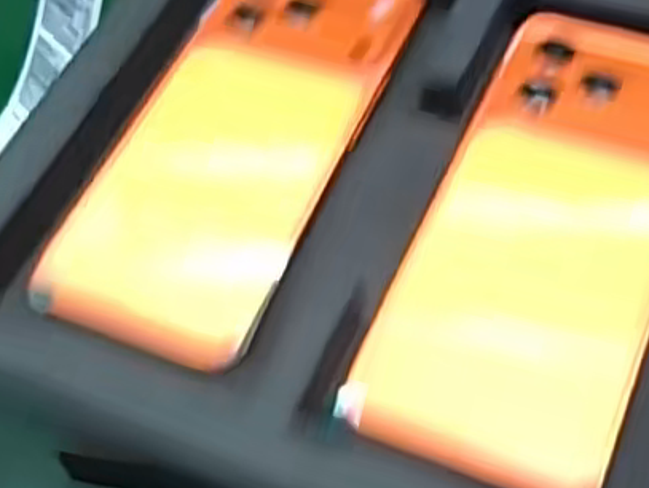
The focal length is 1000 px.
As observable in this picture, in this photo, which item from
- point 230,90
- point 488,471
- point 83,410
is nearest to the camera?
point 488,471

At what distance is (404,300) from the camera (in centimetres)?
30.3

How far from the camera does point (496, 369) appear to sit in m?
0.287

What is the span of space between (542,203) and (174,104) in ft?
0.444

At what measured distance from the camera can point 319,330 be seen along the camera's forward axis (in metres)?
0.294

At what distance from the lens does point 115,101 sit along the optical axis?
1.167 ft

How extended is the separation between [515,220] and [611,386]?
0.062 m

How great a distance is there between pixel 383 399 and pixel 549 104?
0.120 metres

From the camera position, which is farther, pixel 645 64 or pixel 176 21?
pixel 176 21

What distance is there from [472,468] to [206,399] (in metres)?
0.082

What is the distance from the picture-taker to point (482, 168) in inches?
12.82

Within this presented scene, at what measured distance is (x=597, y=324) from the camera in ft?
0.959

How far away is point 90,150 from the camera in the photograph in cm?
34.8

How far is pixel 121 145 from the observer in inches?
13.85

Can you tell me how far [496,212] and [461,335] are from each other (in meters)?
0.046

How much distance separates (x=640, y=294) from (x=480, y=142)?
73 mm

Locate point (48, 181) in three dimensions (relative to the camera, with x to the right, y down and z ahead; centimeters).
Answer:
(-9.3, -2.1, 33.8)

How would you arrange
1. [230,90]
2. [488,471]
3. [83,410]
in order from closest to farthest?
[488,471] → [83,410] → [230,90]

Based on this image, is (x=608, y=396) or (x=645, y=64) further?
(x=645, y=64)

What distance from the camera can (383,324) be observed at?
11.80 inches

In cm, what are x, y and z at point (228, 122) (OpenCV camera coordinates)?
(-3.4, -4.4, 35.6)

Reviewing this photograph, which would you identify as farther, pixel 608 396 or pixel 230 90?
pixel 230 90

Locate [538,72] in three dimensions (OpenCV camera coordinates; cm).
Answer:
(7.4, -5.9, 34.2)
